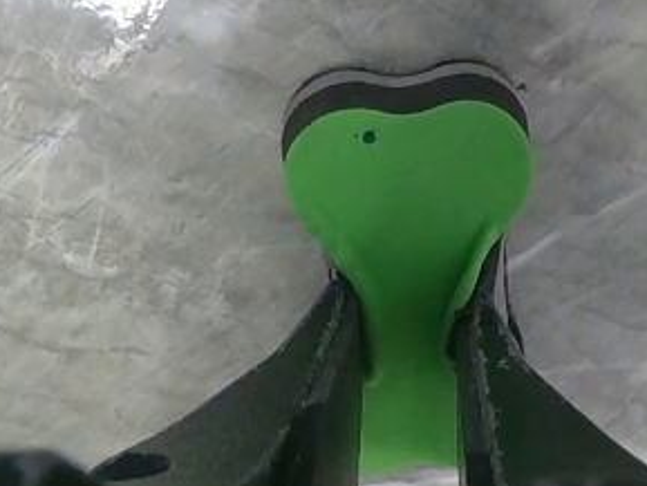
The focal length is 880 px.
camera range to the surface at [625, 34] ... 14 centimetres
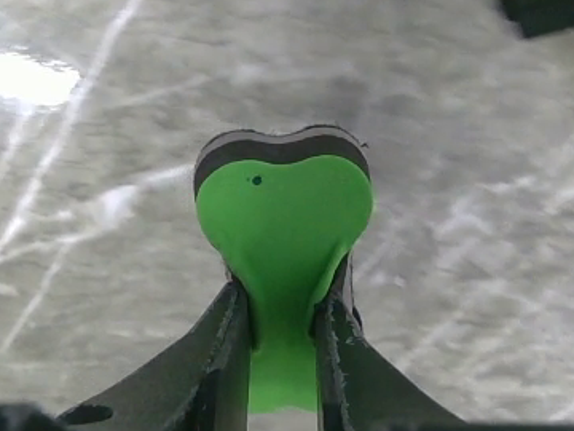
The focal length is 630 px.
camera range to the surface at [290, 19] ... 21 centimetres
